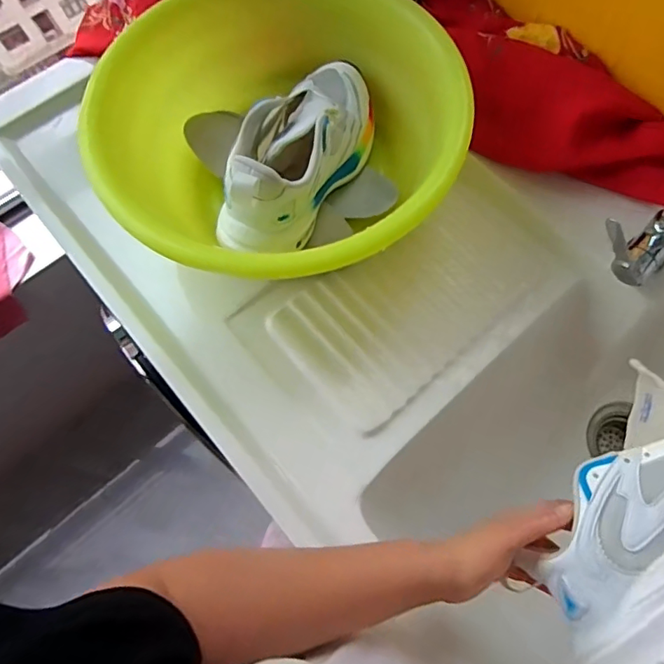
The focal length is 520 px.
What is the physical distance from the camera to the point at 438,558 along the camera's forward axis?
40.4 centimetres

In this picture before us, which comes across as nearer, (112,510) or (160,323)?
(160,323)

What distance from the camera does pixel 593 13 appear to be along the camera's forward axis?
1.868ft

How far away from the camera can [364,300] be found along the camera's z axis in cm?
59.7

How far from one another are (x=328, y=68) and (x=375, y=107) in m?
0.07

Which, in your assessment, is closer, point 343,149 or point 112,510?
point 343,149

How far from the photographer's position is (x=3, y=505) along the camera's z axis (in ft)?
5.37

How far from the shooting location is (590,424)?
0.73 metres

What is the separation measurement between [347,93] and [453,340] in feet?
1.06

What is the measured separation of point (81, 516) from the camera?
2.56 m

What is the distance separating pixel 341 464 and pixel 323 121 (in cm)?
34.9

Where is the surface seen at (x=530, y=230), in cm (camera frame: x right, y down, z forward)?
(25.0, -12.9, 61.6)

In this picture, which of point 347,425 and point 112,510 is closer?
point 347,425

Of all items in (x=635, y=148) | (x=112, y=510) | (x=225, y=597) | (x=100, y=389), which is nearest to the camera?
(x=225, y=597)

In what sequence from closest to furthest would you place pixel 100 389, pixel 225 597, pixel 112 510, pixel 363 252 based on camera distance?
pixel 225 597 < pixel 363 252 < pixel 100 389 < pixel 112 510

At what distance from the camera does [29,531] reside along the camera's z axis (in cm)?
174.5

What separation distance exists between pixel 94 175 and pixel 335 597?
1.453ft

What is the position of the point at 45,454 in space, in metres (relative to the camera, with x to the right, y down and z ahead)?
(-0.836, 0.354, 1.666)

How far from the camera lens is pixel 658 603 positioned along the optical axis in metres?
0.35

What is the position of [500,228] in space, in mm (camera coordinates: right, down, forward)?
(212, -130, 618)

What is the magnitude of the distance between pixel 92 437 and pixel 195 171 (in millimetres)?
1345

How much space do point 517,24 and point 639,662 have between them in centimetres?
68.5

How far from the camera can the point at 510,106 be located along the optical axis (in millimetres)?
584
